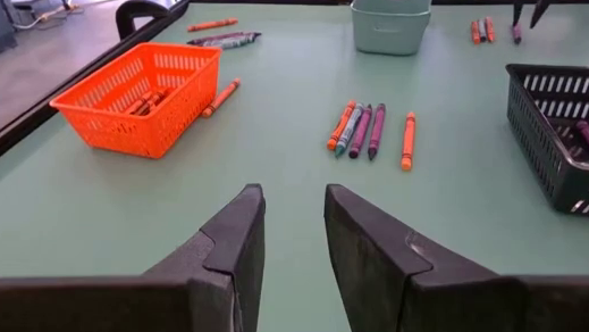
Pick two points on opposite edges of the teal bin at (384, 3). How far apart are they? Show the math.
Physical size: about 9.5 cm
Opposite edges: (352, 15), (428, 21)
Size in pixels = sqrt((428 - 352)^2 + (21 - 15)^2) = 76 px
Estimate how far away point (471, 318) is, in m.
0.043
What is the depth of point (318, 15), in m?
0.643
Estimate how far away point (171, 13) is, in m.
0.680
